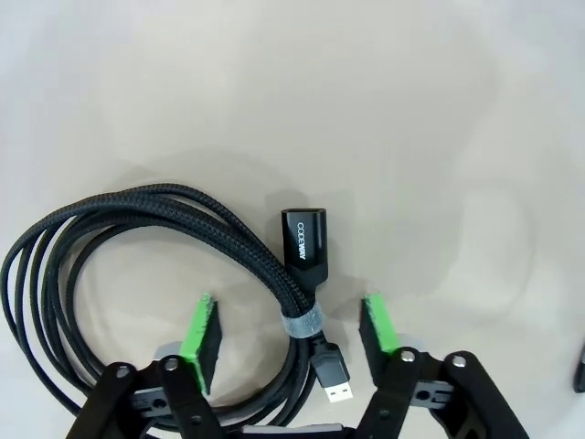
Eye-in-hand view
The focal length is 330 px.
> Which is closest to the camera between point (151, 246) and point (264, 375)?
point (151, 246)
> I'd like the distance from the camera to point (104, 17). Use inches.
about 4.4 inches
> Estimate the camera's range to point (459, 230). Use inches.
about 5.8 inches
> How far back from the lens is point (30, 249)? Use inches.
about 5.0 inches
